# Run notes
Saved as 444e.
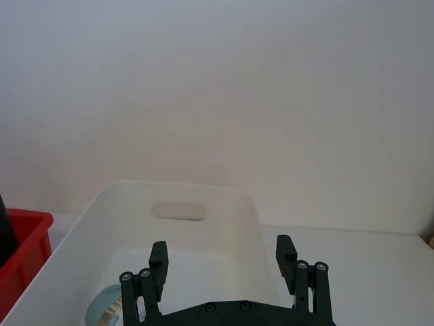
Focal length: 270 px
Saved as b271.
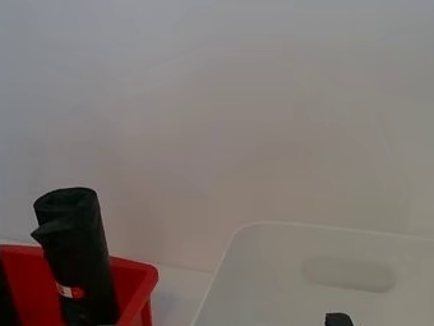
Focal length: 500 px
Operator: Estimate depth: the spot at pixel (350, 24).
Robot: Roughly 41.2 centimetres.
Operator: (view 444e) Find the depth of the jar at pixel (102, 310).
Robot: Roughly 26.2 centimetres.
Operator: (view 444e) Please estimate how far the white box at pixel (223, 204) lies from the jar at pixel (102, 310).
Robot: Roughly 18.3 centimetres.
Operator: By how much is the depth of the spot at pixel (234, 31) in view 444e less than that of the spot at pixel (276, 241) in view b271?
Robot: 8.6 centimetres.
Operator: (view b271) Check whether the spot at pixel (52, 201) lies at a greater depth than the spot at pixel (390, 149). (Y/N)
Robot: N.
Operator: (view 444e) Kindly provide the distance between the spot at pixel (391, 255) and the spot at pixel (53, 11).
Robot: Roughly 61.4 centimetres.
